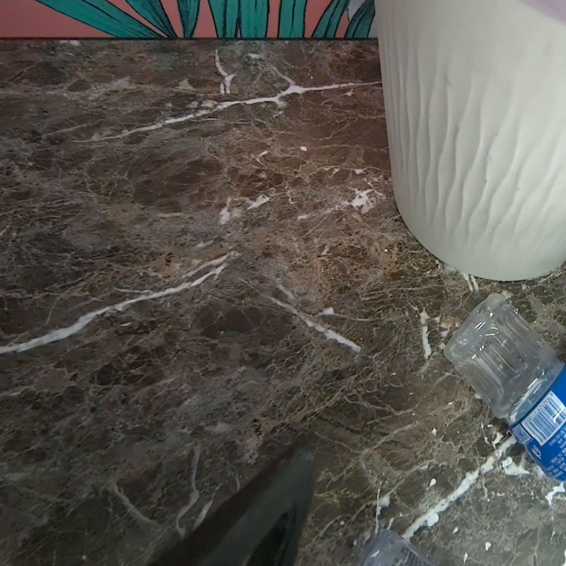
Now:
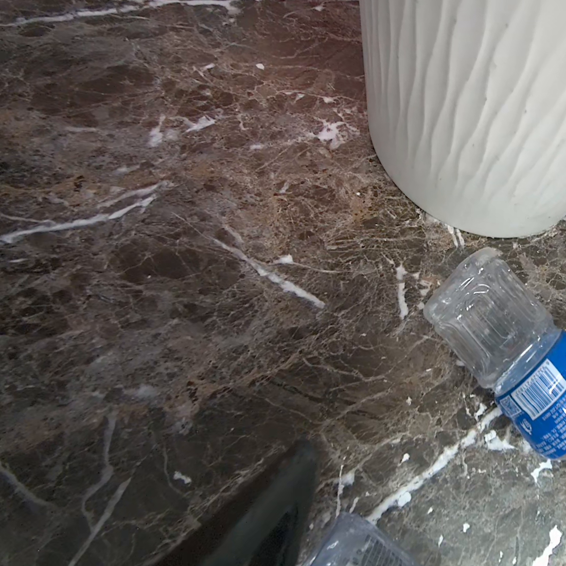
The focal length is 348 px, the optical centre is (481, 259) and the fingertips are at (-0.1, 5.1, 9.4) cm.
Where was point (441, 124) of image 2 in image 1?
[452, 197]
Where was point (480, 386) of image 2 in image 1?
[496, 417]
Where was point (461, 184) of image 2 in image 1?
[472, 241]
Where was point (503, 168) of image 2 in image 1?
[506, 228]
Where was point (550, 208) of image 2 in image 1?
[551, 255]
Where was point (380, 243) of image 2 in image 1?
[405, 292]
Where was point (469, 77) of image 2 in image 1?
[471, 166]
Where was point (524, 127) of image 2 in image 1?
[518, 199]
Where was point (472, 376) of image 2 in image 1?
[488, 408]
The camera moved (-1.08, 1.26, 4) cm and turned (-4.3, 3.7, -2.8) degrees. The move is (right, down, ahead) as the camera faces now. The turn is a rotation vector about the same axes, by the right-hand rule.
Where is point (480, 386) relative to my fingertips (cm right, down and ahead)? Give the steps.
Match in image 1: (496, 417)
Lens distortion: small
Corrected for the turn = (496, 417) rotated by (4.3, -3.7, 2.8) degrees = (467, 386)
Parallax in x = 467 − 480 = -13 px
Pixels from centre = 467 − 481 = -14 px
Depth = (focal length × move right − pixels from centre × move ahead) ÷ parallax = (348 × (-1.08) − (-14) × 4) ÷ (-13) = (-375.84 − (-56)) ÷ (-13) = -319.84 ÷ (-13) = 24.6 cm
Right of the camera ≈ -0.1 cm
Down from the camera ≈ 8.5 cm
Offset = (right, down, depth) − fingertips = (-0.1, 8.5, 24.6) − (-0.1, 5.1, 9.4) = (0.0, 3.4, 15.2) cm
Is that point where the fingertips would close? no
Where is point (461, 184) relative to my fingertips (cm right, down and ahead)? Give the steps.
Match in image 1: (472, 241)
Lens distortion: small, but non-square pixels can throw off triangulation
Depth ≈ 23.8 cm
Right of the camera ≈ -1.4 cm
Down from the camera ≈ -4.8 cm
Offset = (right, down, depth) − fingertips = (-1.4, -4.8, 23.8) − (-0.1, 5.1, 9.4) = (-1.3, -9.9, 14.4) cm
Is that point where the fingertips would close? no
